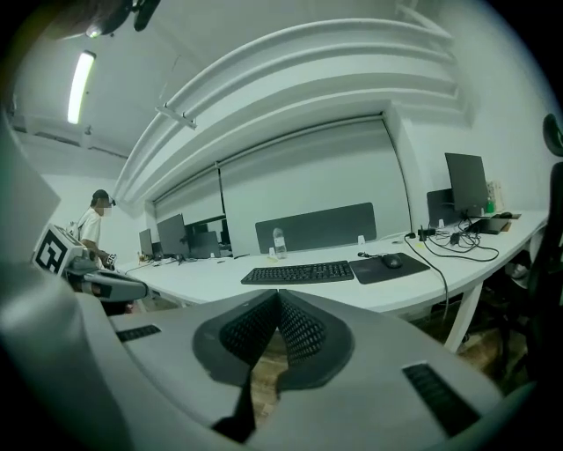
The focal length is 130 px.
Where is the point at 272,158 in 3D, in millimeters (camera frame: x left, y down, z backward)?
(94, -631, -1199)

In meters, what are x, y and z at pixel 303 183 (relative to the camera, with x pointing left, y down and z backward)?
(-0.182, -0.350, -1.122)

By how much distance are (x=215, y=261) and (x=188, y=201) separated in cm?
115.8

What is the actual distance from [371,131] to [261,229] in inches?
49.39

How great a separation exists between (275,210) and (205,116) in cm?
120.7

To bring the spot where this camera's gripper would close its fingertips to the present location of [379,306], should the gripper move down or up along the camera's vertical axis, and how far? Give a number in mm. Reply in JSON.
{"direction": "down", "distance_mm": 139}

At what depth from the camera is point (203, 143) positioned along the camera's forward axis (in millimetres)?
1227

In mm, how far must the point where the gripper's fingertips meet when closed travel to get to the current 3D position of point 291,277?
405

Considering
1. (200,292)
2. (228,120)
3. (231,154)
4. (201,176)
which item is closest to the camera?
(200,292)

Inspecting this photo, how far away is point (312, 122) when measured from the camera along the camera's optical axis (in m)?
0.997

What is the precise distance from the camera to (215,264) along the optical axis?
917mm

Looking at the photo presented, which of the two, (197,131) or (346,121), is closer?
(346,121)

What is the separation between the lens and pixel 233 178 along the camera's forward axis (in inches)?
53.33

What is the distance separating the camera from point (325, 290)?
370mm

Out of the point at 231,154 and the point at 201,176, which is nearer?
the point at 231,154

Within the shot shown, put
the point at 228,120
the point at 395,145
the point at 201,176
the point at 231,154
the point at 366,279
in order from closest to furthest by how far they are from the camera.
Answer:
the point at 366,279
the point at 395,145
the point at 228,120
the point at 231,154
the point at 201,176

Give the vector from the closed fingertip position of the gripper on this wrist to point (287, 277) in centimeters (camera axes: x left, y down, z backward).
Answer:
(-2.7, 15.2, -38.8)

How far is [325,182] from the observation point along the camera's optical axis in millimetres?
1060

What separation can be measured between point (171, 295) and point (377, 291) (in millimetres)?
843

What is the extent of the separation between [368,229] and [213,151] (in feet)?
5.035

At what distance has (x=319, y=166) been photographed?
41.94 inches

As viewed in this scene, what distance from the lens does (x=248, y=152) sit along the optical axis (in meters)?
1.264

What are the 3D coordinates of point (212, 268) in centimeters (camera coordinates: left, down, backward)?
(47.7, 30.4, -82.8)

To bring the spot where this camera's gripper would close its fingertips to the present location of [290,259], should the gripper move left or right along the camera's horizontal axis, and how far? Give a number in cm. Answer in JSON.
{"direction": "right", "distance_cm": 5.8}

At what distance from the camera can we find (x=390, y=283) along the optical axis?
302 mm

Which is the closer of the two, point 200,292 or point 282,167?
point 200,292

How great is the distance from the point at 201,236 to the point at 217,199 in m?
0.497
